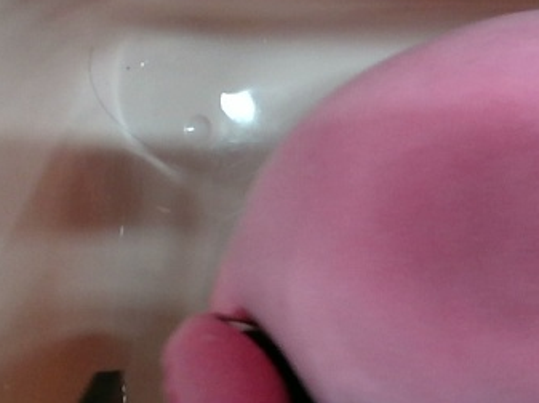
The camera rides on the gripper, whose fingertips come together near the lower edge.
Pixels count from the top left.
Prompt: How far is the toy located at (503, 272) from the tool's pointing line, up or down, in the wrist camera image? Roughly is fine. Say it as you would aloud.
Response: Four centimetres up

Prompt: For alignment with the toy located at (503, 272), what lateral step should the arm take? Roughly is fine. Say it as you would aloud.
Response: Six centimetres right

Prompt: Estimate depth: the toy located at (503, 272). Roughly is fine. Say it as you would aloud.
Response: Twelve centimetres

